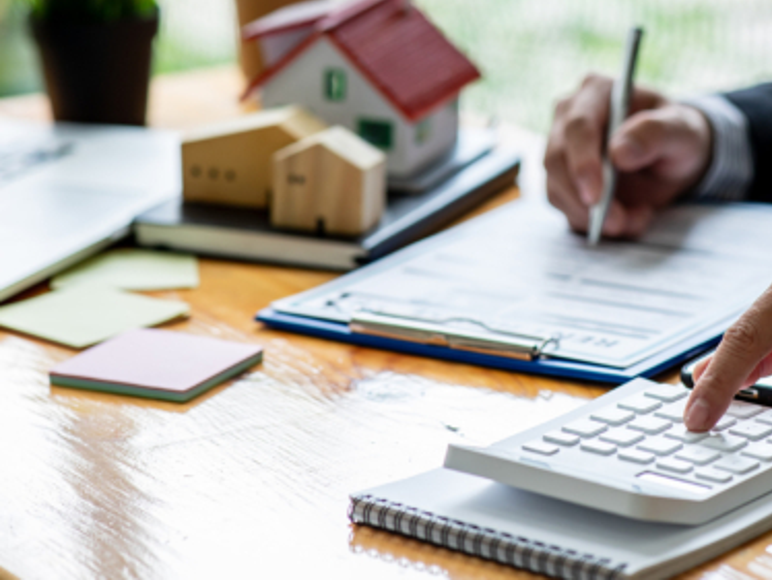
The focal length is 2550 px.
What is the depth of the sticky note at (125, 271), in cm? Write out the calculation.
Edges: (51, 280), (198, 280)
Actual size ~ 8.8 cm
Apparent size = 198 - 51 = 147 px
Distance from the camera = focal length * actual size / apparent size = 2550 * 8.8 / 147 = 152.7 cm
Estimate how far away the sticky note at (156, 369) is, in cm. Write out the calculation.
Edges: (49, 377), (261, 349)
Actual size ~ 11.3 cm
Apparent size = sqrt((261 - 49)**2 + (377 - 349)**2) = 214 px
Distance from the camera = focal length * actual size / apparent size = 2550 * 11.3 / 214 = 134.6 cm
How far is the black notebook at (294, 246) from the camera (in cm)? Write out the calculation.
Edges: (136, 241), (517, 176)
Actual size ~ 23.5 cm
Apparent size = sqrt((517 - 136)**2 + (241 - 176)**2) = 387 px
Distance from the camera = focal length * actual size / apparent size = 2550 * 23.5 / 387 = 154.8 cm
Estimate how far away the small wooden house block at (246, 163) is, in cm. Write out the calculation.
Edges: (181, 170), (325, 126)
Actual size ~ 9.4 cm
Apparent size = sqrt((325 - 181)**2 + (170 - 126)**2) = 151 px
Distance from the camera = focal length * actual size / apparent size = 2550 * 9.4 / 151 = 158.7 cm
